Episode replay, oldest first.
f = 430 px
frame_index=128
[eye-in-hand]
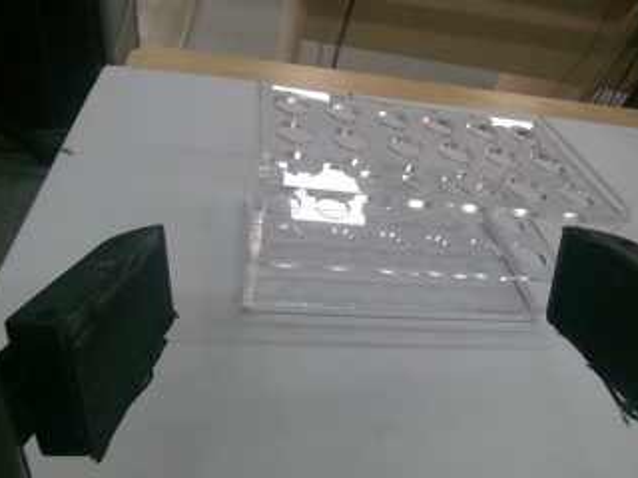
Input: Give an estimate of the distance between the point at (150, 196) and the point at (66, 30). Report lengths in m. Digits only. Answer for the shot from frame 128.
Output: 1.212
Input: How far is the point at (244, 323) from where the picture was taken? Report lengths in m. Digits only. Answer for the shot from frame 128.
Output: 0.188
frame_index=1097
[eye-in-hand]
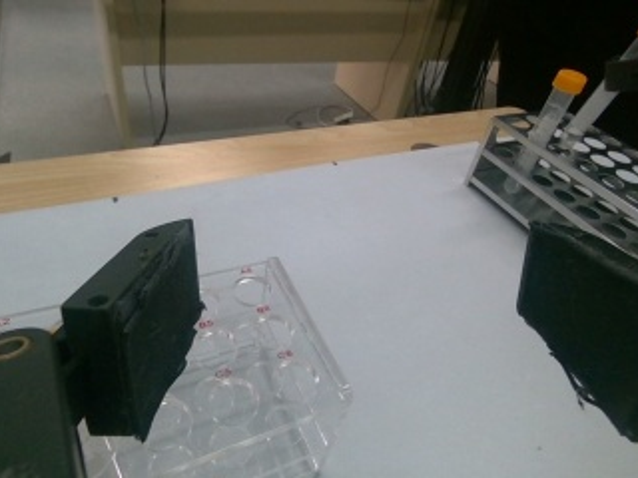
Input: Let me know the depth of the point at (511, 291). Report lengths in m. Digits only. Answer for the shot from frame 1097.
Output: 0.324
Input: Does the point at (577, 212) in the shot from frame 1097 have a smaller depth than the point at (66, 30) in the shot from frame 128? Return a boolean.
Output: True
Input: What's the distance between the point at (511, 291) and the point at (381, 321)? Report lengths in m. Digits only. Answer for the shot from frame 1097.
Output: 0.111
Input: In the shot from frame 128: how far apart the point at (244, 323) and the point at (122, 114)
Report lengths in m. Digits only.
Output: 0.187
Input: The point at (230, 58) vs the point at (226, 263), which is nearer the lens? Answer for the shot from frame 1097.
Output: point at (226, 263)
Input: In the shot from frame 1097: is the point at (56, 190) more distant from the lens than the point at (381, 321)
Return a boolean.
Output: True
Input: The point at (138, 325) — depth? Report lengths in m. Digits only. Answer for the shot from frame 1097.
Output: 0.069
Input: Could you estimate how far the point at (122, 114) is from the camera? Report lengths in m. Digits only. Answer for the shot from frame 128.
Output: 0.290
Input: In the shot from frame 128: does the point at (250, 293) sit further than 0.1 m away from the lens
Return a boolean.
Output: True
